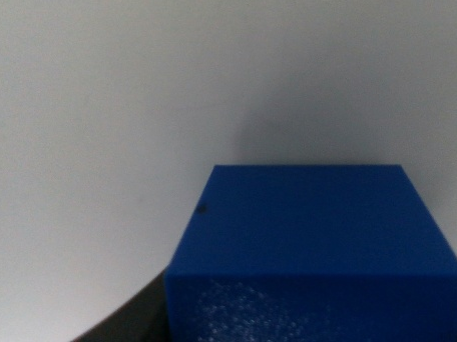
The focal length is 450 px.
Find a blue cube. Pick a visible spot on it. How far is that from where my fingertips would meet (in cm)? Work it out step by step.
Where the fingertips would meet: at (303, 286), depth ≈ 11.9 cm
Blue cube: at (315, 260), depth ≈ 7.9 cm
Ahead = object depth − fingertip depth = 7.9 − 11.9 = -4.0 cm
Right of the fingertips ≈ 0.0 cm
Down from the fingertips ≈ -1.5 cm
Straight-line distance = √(ahead² + right² + down²) = √((-4.0)² + 0.0² + (-1.5)²) = 4.3 cm
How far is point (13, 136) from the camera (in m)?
0.122
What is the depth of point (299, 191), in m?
0.105
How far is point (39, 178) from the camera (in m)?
0.126
